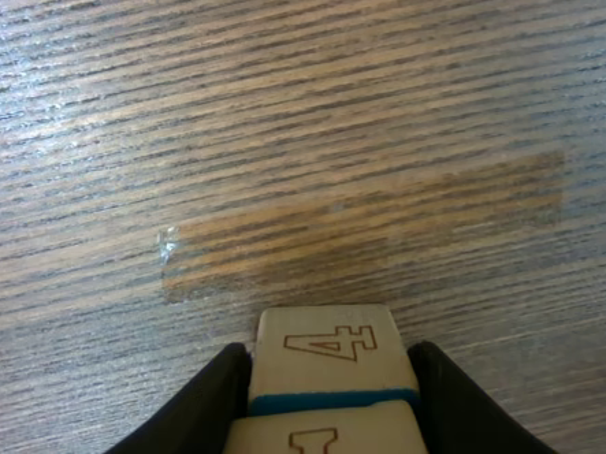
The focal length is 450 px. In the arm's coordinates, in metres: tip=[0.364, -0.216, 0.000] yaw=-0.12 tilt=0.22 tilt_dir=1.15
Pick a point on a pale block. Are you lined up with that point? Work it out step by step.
Pale block: at (375, 428)
Where the gripper would land: (328, 337)
Gap right in the image ≈ 0.005 m
Gap up in the image ≈ 0.006 m, ignoring height (the point only appears below the landing spot because of the viewpoint)
Image right, in the arm's axes = (cos(yaw), sin(yaw)) = (cos(-0.12), sin(-0.12)) = (0.993, -0.120)
Image up, in the arm's axes = (-sin(yaw), cos(yaw)) = (0.120, 0.993)
Move = gap right × image right + gap up × image up = 0.005 × (0.993, -0.120) + 0.006 × (0.120, 0.993) = (0.006, 0.005) m
Target = tip + move = (0.364, -0.216) + (0.006, 0.005) = (0.370, -0.211) m
Length of the move = √(0.006² + 0.005²) = 0.008 m
Lined up (within 0.02 m)? 0.008 < 0.02, so yes
